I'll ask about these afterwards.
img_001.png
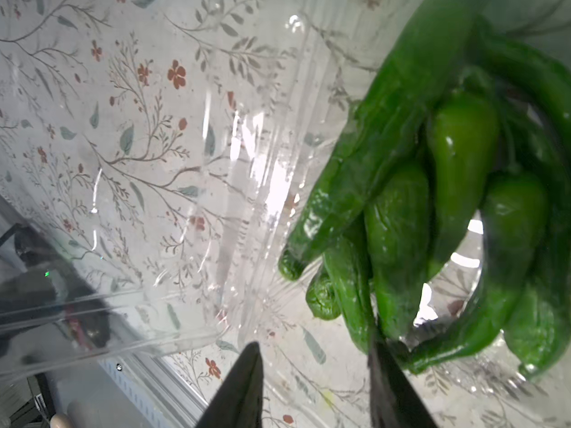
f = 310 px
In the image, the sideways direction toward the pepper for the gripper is right.
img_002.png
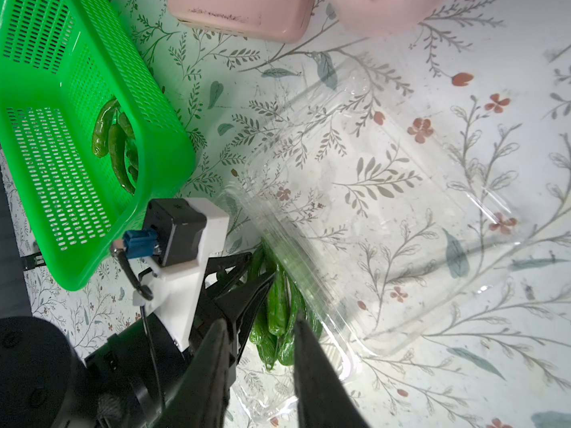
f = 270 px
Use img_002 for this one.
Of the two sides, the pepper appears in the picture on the left.
